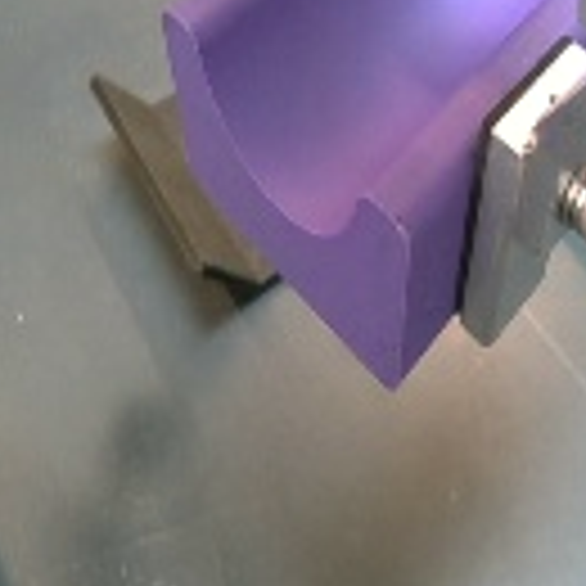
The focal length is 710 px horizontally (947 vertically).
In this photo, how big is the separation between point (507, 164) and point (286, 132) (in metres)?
0.051

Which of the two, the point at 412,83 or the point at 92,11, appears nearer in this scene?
the point at 412,83

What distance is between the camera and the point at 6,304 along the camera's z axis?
35.8cm

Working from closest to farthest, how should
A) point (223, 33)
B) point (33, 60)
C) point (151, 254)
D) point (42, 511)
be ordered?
point (223, 33)
point (42, 511)
point (151, 254)
point (33, 60)

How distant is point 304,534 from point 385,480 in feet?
0.127

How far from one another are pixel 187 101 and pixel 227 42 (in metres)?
0.016

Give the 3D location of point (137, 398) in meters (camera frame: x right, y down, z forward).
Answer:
(-0.071, 0.037, 0.327)

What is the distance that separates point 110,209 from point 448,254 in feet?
0.966

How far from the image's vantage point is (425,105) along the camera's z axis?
0.461 feet

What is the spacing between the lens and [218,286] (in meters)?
0.354

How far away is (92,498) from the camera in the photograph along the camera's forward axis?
306 millimetres

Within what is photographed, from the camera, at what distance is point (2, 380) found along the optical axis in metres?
0.337

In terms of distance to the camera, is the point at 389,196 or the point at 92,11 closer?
the point at 389,196

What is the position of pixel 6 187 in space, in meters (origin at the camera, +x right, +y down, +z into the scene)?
(-0.156, -0.043, 0.396)

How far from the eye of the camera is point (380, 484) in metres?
0.298

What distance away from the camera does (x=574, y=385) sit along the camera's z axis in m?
0.314

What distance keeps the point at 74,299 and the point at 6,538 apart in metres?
0.094

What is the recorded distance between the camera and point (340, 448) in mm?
308

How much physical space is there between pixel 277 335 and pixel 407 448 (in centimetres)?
7.5

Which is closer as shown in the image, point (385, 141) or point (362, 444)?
point (385, 141)

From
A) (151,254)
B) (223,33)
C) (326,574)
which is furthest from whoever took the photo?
(151,254)

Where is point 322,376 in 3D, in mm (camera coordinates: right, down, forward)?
(14, 29, 326)

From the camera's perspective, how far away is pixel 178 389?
32.8 cm
